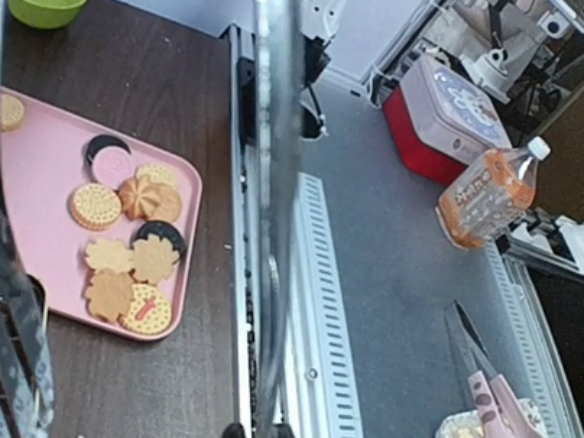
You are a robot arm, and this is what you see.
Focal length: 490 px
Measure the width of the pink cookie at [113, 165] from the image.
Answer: Roughly 0.041 meters
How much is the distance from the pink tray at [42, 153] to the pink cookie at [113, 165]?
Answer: Roughly 0.073 meters
